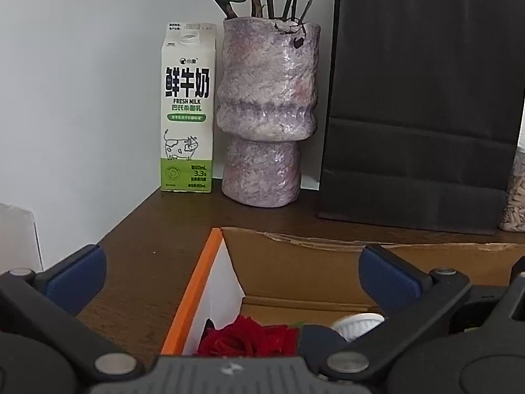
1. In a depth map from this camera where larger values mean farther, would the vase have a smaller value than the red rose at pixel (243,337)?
No
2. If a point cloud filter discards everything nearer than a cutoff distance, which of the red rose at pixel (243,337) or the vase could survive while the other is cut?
The vase
